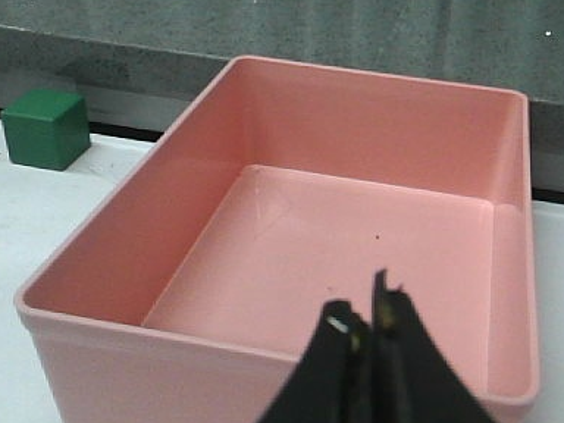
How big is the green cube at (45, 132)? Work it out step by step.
Physical size ≈ 6.7 cm
Edge pixels: (45, 90), (45, 168)
Size in pixels = 168 - 90 = 78 px
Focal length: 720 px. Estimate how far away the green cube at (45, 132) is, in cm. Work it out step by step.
Depth = focal length × physical size / size in pixels = 720 × 6.7 / 78 = 61.8 cm
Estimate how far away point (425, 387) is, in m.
0.09
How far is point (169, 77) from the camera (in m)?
0.62
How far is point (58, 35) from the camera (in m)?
0.63
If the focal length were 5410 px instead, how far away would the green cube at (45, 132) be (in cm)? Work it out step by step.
Depth = focal length × physical size / size in pixels = 5410 × 6.7 / 78 = 464.7 cm
